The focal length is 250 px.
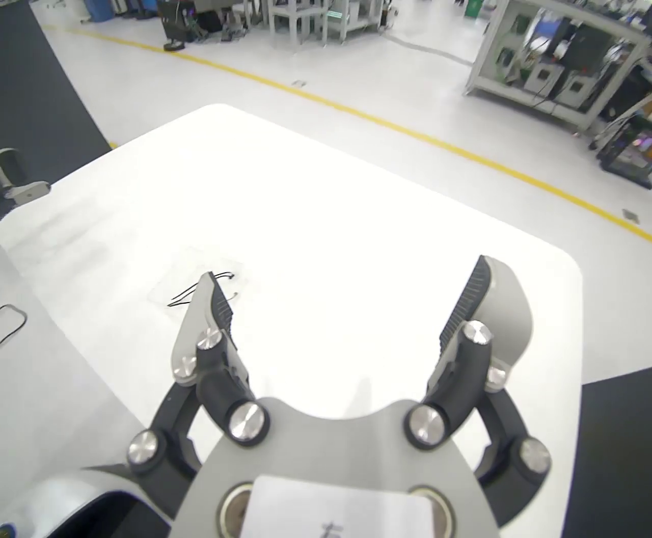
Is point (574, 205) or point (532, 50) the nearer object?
point (574, 205)

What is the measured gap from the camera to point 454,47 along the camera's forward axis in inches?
139.00

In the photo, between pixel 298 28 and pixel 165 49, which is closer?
pixel 165 49

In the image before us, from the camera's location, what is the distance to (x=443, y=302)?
383 mm

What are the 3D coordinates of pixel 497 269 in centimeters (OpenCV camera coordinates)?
(6.1, 0.5, 9.2)

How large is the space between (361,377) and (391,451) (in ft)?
0.916

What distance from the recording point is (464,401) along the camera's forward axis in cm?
6.6

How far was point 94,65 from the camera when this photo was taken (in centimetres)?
245.6

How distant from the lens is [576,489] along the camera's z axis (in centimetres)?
26.0

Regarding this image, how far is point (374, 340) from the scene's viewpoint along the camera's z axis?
1.109 ft

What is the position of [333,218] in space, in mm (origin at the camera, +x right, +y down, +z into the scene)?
(-4, -73, 470)

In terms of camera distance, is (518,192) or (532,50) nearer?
(518,192)

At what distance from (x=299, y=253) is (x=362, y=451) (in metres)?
0.370

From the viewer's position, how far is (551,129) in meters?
2.279

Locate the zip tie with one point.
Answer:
[184, 296]

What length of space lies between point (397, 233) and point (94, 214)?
57.4cm

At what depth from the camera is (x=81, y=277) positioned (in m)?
0.347

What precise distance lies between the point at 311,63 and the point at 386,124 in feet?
4.891
